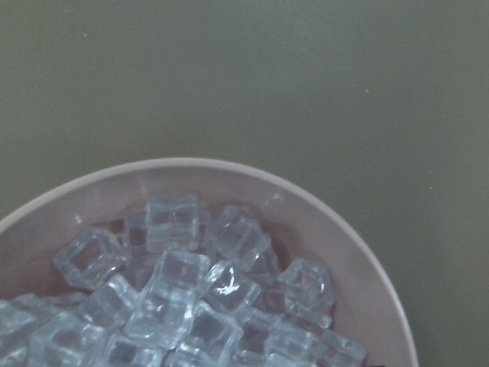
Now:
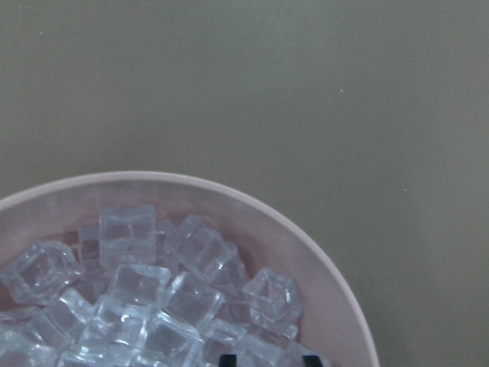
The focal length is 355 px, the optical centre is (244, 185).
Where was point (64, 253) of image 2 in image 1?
[111, 241]
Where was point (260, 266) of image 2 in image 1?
[294, 257]
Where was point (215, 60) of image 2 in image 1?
[245, 60]
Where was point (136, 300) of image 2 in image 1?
[181, 284]
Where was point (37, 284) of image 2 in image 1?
[89, 268]
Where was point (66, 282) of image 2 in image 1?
[113, 268]
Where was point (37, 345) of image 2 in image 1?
[89, 326]
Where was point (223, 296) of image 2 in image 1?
[259, 285]
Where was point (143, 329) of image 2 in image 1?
[187, 312]
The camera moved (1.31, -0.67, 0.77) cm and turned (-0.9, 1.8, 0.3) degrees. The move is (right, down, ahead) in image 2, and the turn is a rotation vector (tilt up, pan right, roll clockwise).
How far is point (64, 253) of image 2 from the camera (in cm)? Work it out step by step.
Match in image 1: (111, 241)
Lens distortion: small
Without the rotation = (111, 241) rotated by (0.9, -1.8, -0.3) degrees = (99, 237)
Disparity in x = 99 - 64 = 35 px
Pixels from centre = 99 - 244 = -145 px
Depth = (focal length × move right - pixels from centre × move ahead) / disparity = (355 × 1.31 - (-145) × 0.77) / 35 = (465.05 - (-111.65)) / 35 = 576.7 / 35 = 16.5 cm
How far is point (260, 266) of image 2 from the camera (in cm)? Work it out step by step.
Match in image 1: (294, 257)
Lens distortion: small
Without the rotation = (294, 257) rotated by (0.9, -1.8, -0.3) degrees = (283, 251)
Disparity in x = 283 - 260 = 23 px
Pixels from centre = 283 - 244 = 39 px
Depth = (focal length × move right - pixels from centre × move ahead) / disparity = (355 × 1.31 - 39 × 0.77) / 23 = (465.05 - 30.03) / 23 = 435.02 / 23 = 18.9 cm
